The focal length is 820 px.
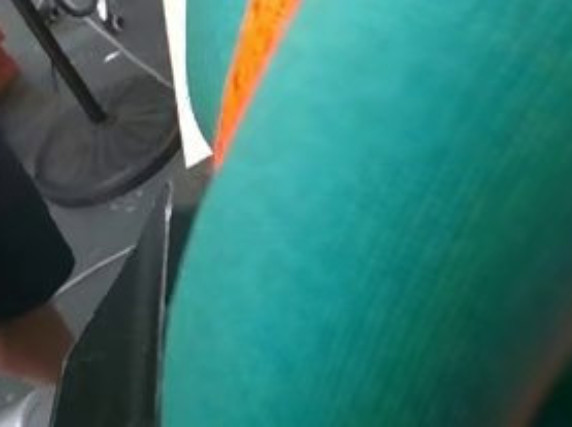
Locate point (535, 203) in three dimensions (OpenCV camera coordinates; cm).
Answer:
(1.5, -0.1, 5.2)

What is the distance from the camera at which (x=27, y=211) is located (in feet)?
2.70

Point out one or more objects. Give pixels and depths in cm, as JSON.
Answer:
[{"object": "teal backpack", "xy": [556, 149], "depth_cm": 5.1}]

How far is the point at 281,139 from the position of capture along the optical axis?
0.176ft

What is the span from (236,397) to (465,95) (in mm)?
24

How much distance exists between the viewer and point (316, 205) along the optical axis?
5.2 cm

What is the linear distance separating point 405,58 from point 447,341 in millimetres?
18

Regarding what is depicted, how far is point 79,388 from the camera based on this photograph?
6.7cm

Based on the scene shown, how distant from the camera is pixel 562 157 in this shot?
51 millimetres

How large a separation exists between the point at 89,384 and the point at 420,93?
37mm

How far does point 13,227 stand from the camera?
80.9 cm

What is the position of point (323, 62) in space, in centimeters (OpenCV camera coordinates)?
(0.2, -1.0, 5.2)

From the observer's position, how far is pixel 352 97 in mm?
51

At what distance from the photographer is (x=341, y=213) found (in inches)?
2.03
